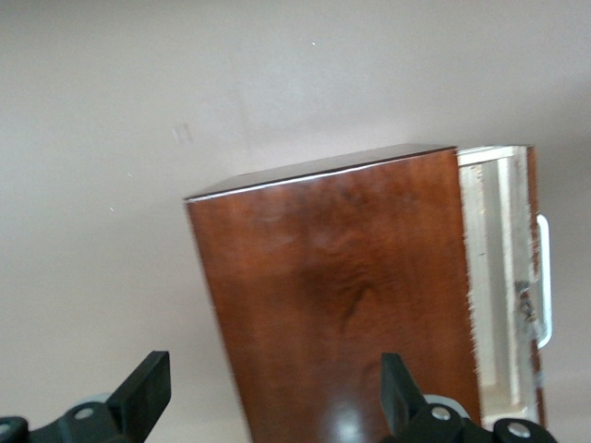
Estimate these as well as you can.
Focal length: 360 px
How far left/right must the TCP travel to sit in line with the box @ column 342, row 305? Give it in inches. Answer in JSON. Count right as positive.
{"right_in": 2.1}
Which way is the open drawer @ column 499, row 278, left or right of the gripper jaws? Answer in JSON.
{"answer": "right"}
Camera-to-open drawer @ column 499, row 278 range? Give it in inches. Answer in JSON.
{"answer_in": 15.7}
What is the remaining forward travel for the fingers to reach the box @ column 342, row 305? Give it in inches. Answer in JSON.
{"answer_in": 7.4}
